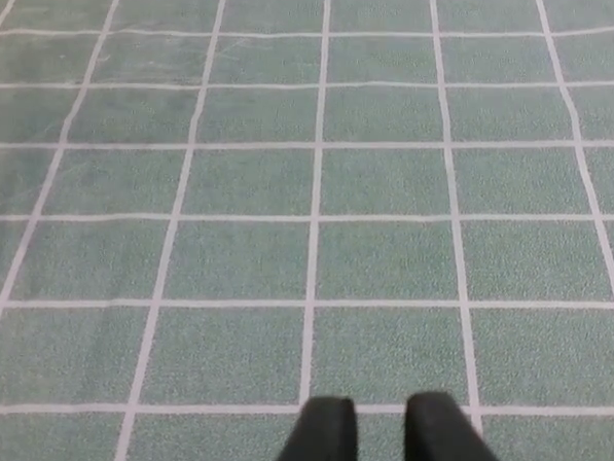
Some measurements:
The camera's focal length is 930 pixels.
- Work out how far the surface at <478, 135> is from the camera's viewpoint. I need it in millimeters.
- 355 millimeters from the camera.
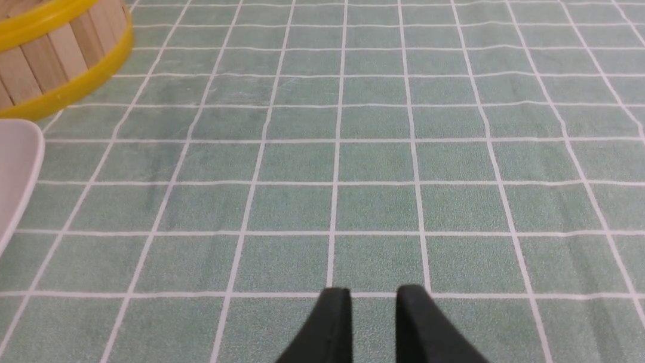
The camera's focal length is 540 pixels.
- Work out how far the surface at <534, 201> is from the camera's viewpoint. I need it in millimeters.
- 304 millimeters from the camera.
